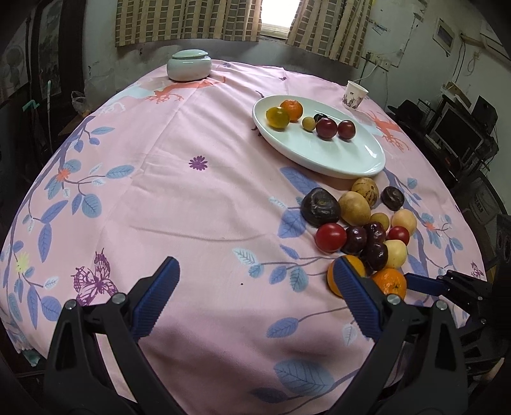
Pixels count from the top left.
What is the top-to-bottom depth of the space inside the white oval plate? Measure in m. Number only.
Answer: 0.028
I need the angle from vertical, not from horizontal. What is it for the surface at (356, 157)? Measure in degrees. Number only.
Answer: 86
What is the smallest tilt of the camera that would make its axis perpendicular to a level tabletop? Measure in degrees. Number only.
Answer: 39
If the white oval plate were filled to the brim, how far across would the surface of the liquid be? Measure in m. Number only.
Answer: 0.244
